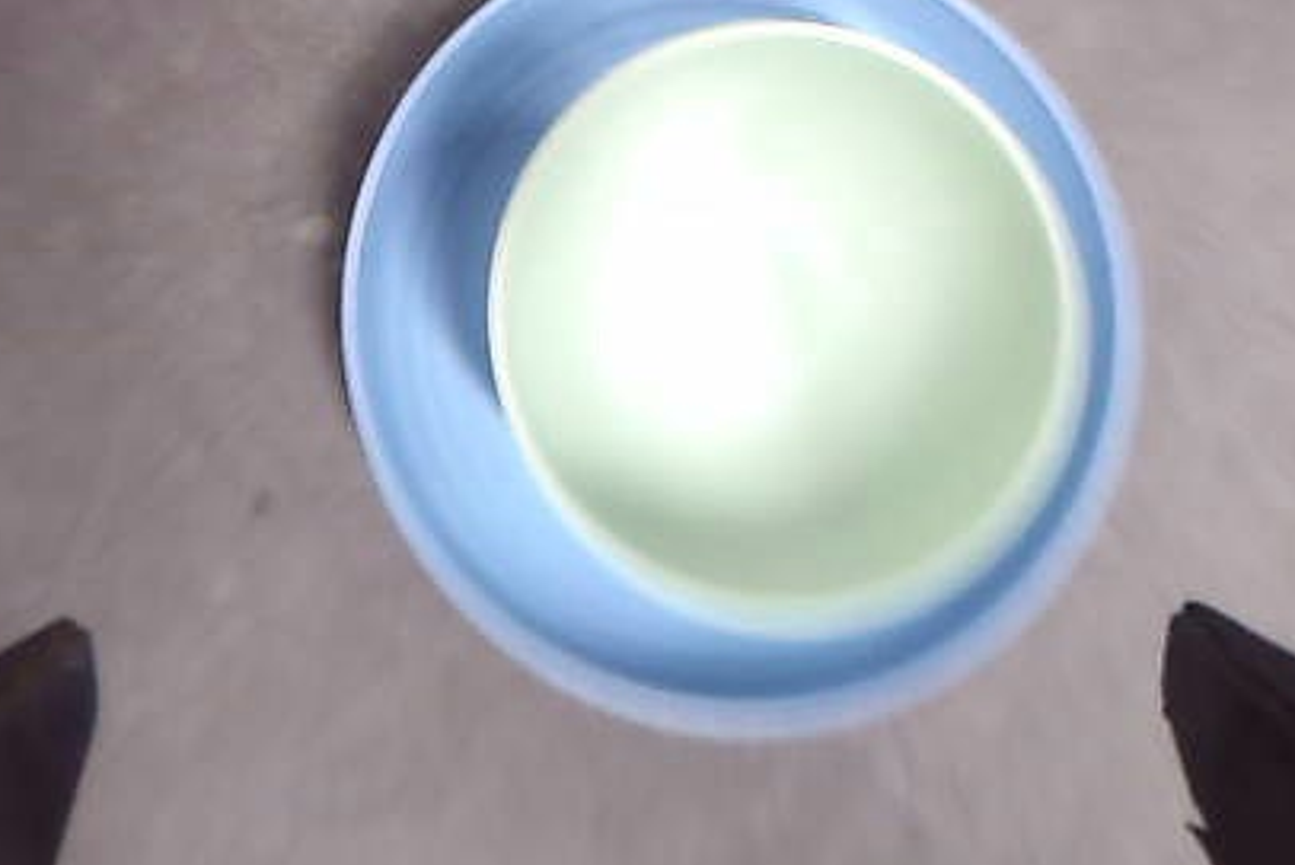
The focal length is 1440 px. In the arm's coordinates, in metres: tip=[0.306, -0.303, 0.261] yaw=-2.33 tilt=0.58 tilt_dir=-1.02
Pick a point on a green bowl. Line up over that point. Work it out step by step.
Green bowl: at (779, 314)
Going straight down, the gripper lands at: (485, 620)
Error right in the picture ≈ 0.076 m
Error up in the picture ≈ 0.077 m
Picture right, in the arm's axes = (cos(yaw), sin(yaw)) = (cos(-2.33), sin(-2.33)) = (-0.688, -0.725)
Picture up, in the arm's axes = (-sin(yaw), cos(yaw)) = (0.725, -0.688)
Move = error right × picture right + error up × picture up = 0.076 × (-0.688, -0.725) + 0.077 × (0.725, -0.688) = (0.004, -0.108) m
New position = tip + move = (0.306, -0.303) + (0.004, -0.108) = (0.310, -0.411) m
Distance to move = √(0.004² + (-0.108)²) = 0.108 m
Lined up to begin with (within 0.02 m)? 0.108 ≥ 0.02, so no
